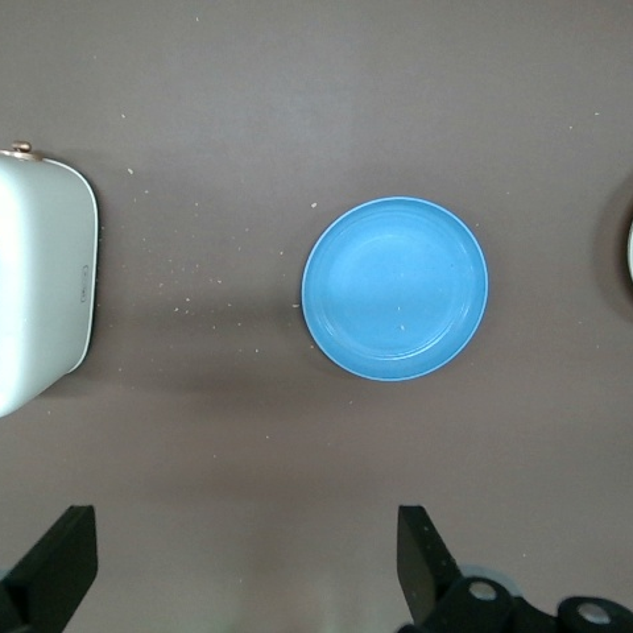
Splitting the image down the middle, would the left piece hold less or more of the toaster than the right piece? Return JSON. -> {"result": "more"}
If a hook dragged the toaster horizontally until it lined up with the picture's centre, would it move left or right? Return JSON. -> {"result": "right"}
